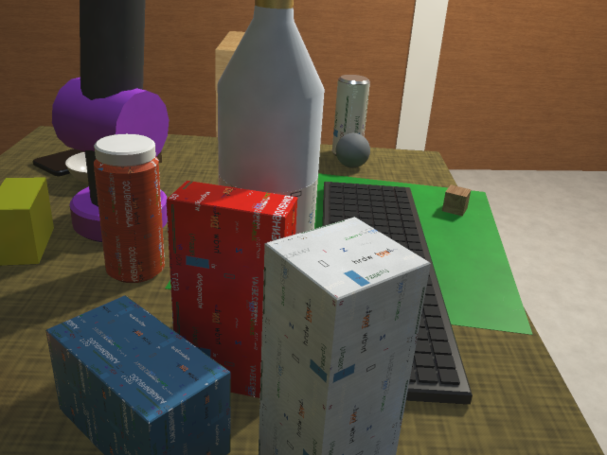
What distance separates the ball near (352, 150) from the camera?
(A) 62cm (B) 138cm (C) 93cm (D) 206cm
(C)
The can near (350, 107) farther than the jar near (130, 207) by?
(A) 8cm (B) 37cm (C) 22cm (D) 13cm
(B)
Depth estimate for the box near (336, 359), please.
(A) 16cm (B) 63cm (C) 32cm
(C)
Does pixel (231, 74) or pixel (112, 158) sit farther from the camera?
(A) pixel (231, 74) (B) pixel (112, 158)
(B)
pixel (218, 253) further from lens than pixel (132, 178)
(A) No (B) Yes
(A)
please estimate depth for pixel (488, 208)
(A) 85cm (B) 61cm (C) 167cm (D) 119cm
(A)
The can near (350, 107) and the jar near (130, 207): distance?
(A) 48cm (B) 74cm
(A)
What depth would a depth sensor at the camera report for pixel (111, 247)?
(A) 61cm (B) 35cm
(A)
